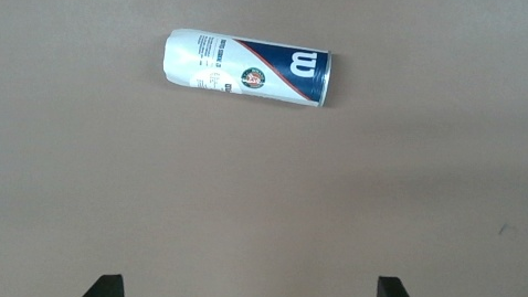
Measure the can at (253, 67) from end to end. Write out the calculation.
Physical size ≈ 20.8 cm
Edges: (165, 54), (329, 79)
Size in pixels = √((329 − 165)² + (79 − 54)²) = 166 px
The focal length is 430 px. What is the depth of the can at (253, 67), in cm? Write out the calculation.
Depth = focal length × physical size / size in pixels = 430 × 20.8 / 166 = 53.9 cm
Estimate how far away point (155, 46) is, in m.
0.603
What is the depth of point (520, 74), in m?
0.607
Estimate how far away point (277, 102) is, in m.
0.617
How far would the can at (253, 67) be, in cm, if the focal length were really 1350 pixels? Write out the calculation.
Depth = focal length × physical size / size in pixels = 1350 × 20.8 / 166 = 169.2 cm
